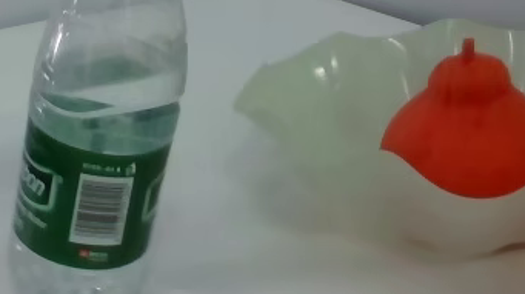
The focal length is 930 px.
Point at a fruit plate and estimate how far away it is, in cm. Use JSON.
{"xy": [327, 102], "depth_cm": 52.2}
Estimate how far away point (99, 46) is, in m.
0.338
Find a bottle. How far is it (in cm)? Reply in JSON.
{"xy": [108, 85], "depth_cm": 34.0}
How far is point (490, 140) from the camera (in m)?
0.404
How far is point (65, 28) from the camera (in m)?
0.342
